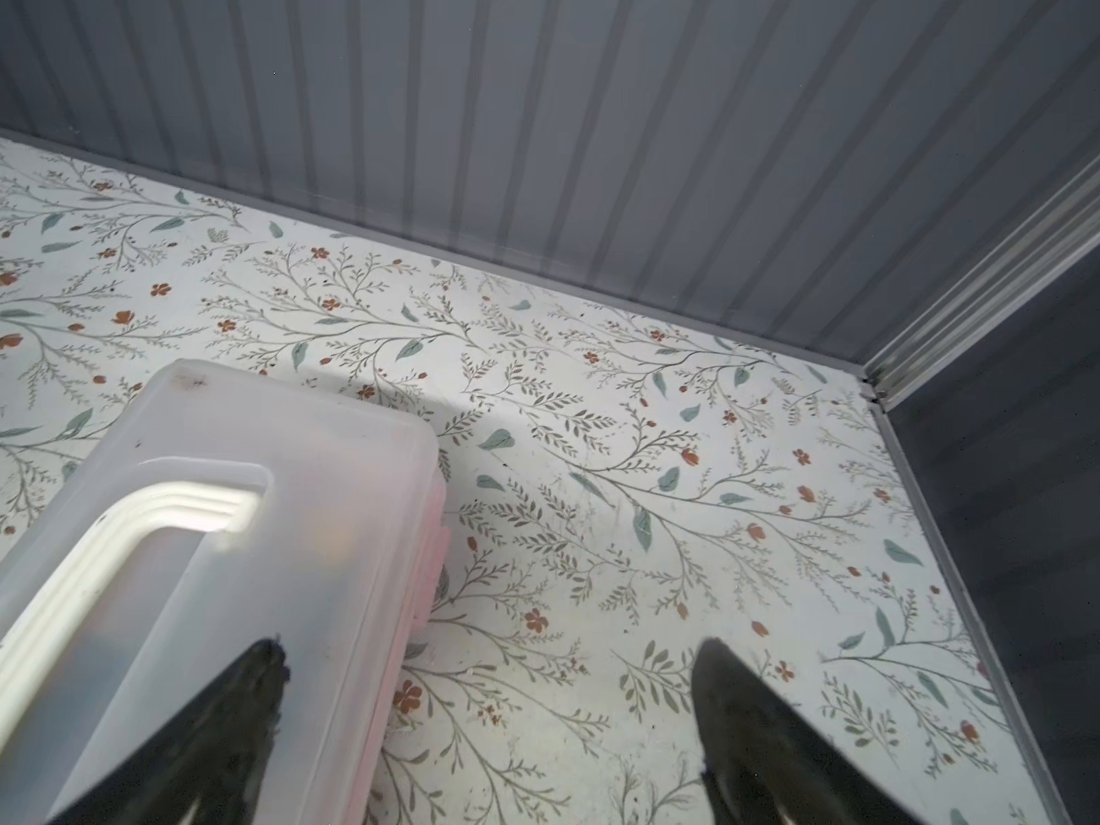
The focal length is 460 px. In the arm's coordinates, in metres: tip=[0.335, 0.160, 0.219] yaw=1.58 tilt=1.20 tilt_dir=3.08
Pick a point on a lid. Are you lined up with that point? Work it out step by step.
Lid: at (304, 577)
Where the gripper would land if it went straight down: (418, 773)
Error right in the picture ~ -0.057 m
Error up in the picture ~ 0.048 m
Picture right, in the arm's axes = (cos(yaw), sin(yaw)) = (cos(1.58), sin(1.58)) = (-0.009, 1.000)
Picture up, in the arm's axes = (-sin(yaw), cos(yaw)) = (-1.000, -0.009)
Move = error right * picture right + error up * picture up = -0.057 * (-0.009, 1.000) + 0.048 * (-1.000, -0.009) = (-0.047, -0.057) m
Goal = tip + move = (0.335, 0.160) + (-0.047, -0.057) = (0.288, 0.103) m
Distance to move = sqrt((-0.047)**2 + (-0.057)**2) = 0.074 m
Lined up (within 0.02 m)? 0.074 >= 0.02, so no
